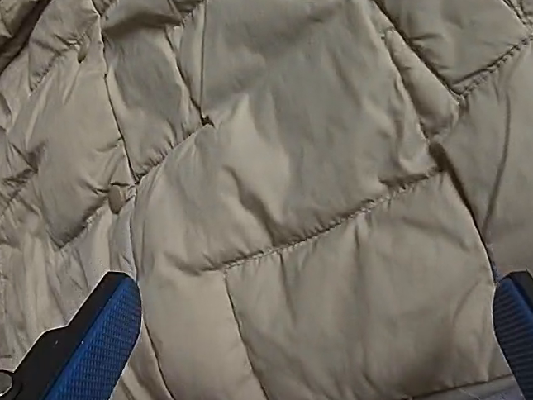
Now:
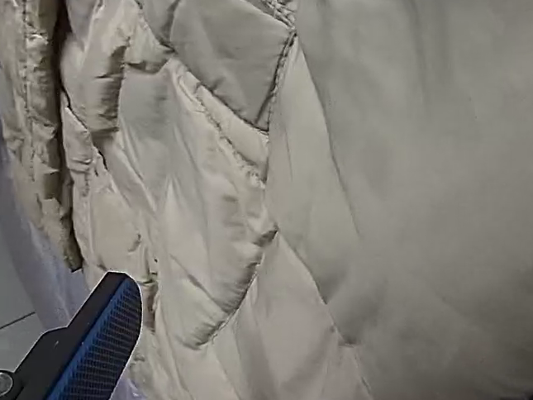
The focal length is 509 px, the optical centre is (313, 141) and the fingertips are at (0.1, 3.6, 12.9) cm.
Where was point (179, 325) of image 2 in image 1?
[182, 242]
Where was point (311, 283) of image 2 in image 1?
[471, 226]
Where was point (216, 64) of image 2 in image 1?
[436, 22]
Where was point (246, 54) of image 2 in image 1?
[478, 29]
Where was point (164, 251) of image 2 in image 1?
[205, 160]
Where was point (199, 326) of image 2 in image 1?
[224, 249]
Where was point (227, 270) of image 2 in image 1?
[333, 199]
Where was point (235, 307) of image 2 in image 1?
[304, 237]
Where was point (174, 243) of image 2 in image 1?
[238, 155]
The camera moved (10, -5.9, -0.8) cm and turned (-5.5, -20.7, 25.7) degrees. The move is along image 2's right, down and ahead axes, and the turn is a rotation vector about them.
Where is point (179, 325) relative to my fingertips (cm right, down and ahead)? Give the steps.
Same point in image 1: (182, 242)
Lens distortion: significant, but it mostly cancels in the depth
Corrected for the turn = (182, 242) rotated by (5.5, 20.7, -25.7) degrees = (408, 197)
Shift in x = 408 - 179 = 229 px
Pixels from centre = 408 - 313 = 95 px
Depth = (focal length * move right - pixels from centre * move ahead) / shift = (509 * 10 - 95 * (-0.8)) / 229 = (5090 - (-76)) / 229 = 5166 / 229 = 22.6 cm
Right of the camera ≈ -6.4 cm
Down from the camera ≈ 8.8 cm
From the fingertips = (right, down, depth) - fingertips = (-6.4, 8.8, 22.6) - (0.1, 3.6, 12.9) = (-6.5, 5.2, 9.7) cm
Between the fingers? no
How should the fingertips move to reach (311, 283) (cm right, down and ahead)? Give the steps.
Same point in image 1: (471, 226)
Lens distortion: small
Corrected for the turn = (471, 226) rotated by (5.5, 20.7, -25.7) degrees = (718, 51)
Shift in x = 718 - 311 = 407 px
Pixels from centre = 718 - 313 = 405 px
Depth = (focal length * move right - pixels from centre * move ahead) / shift = (509 * 10 - 405 * (-0.8)) / 407 = (5090 - (-324)) / 407 = 5414 / 407 = 13.3 cm
Right of the camera = (x - centre x) * depth / focal length = (311 - 313) * 13.3 / 509 = -0.1 cm
Down from the camera = (y - centre y) * depth / focal length = (283 - 141) * 13.3 / 509 = 3.7 cm
From the fingertips = (right, down, depth) - fingertips = (-0.1, 3.7, 13.3) - (0.1, 3.6, 12.9) = (-0.2, 0.1, 0.4) cm
Between the fingers? yes
